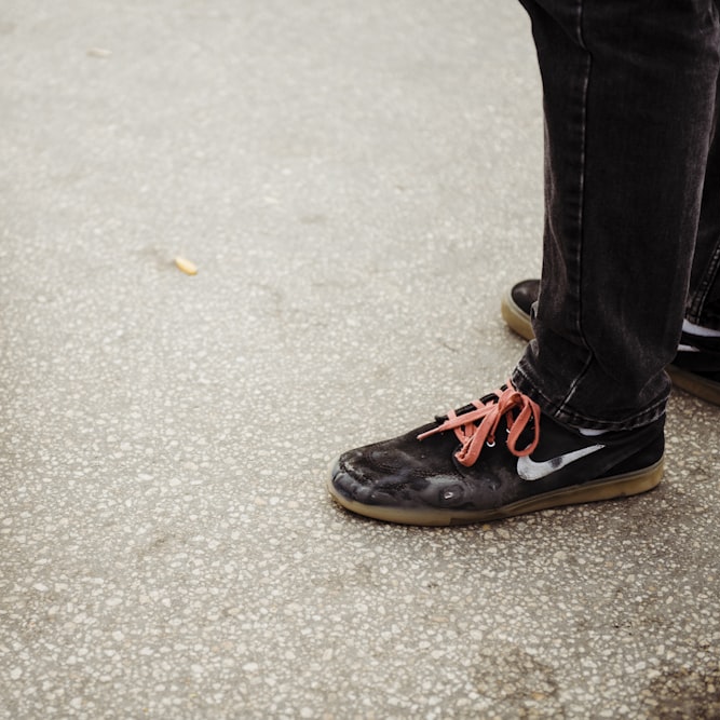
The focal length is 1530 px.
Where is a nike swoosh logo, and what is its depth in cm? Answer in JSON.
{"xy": [552, 464], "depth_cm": 130.5}
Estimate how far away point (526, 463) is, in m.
1.306
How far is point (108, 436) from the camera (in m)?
1.428
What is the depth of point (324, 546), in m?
1.304
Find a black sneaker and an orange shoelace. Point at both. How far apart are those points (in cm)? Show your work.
Black sneaker: pixel (492, 465), depth ≈ 131.1 cm
Orange shoelace: pixel (488, 424), depth ≈ 130.8 cm
Gap across the image ≈ 3.5 cm
Depth gap = 131.1 − 130.8 = 0.3 cm
Distance = √(gap across the image² + depth gap²) = √(3.5² + 0.3²) = 3.5 cm
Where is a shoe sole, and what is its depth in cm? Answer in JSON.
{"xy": [517, 507], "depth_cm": 131.9}
